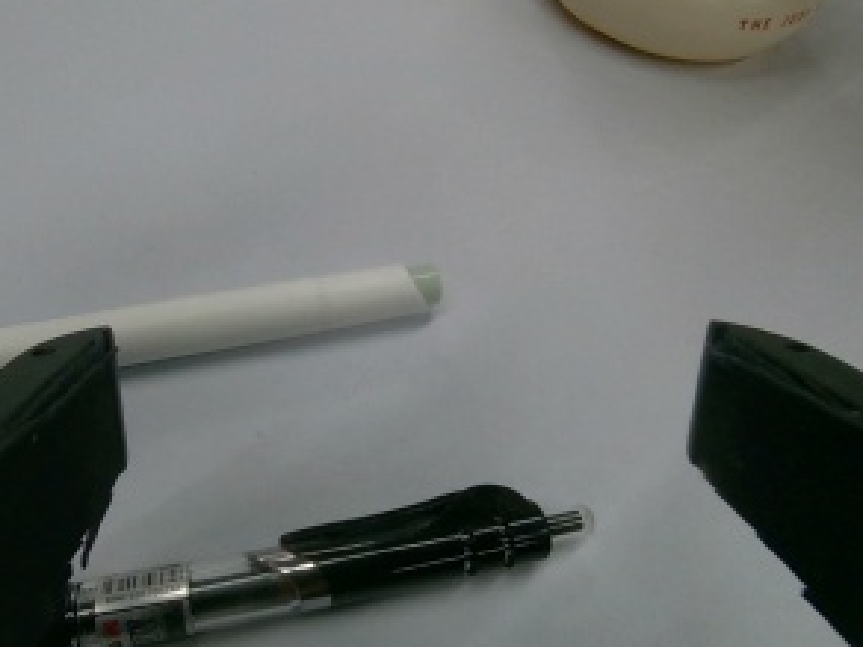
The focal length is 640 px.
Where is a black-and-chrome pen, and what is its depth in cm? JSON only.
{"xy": [338, 562], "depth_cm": 11.6}
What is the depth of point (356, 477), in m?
0.135
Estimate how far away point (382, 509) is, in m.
0.131
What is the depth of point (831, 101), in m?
0.226
